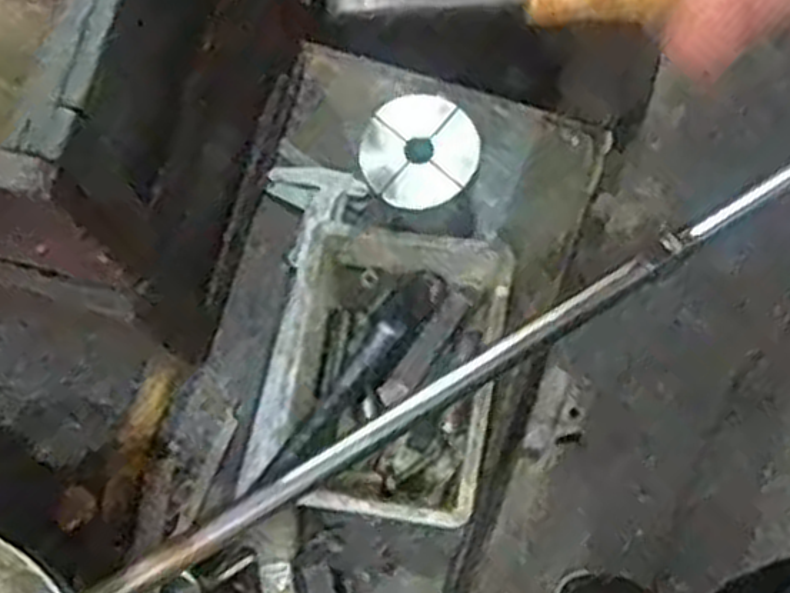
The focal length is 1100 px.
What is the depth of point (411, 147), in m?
0.608
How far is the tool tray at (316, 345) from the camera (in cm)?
66.6
